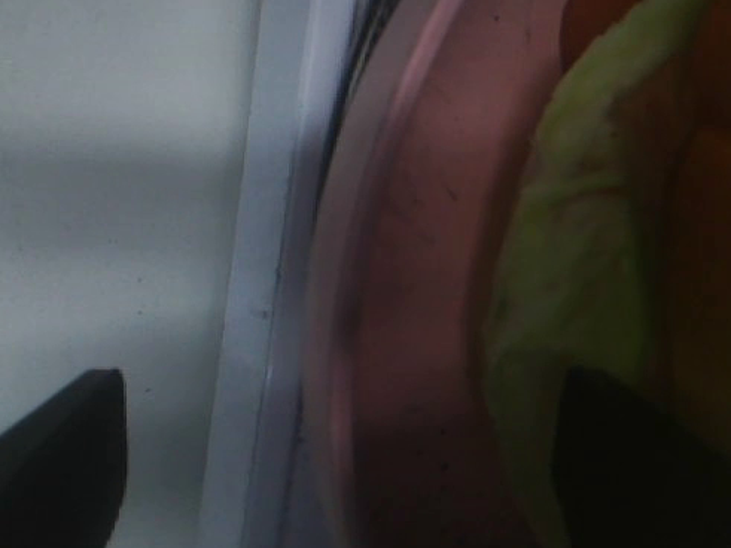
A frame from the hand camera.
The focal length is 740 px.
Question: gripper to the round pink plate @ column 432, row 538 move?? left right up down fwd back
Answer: right: 1.9 centimetres, down: 4.8 centimetres and forward: 2.6 centimetres

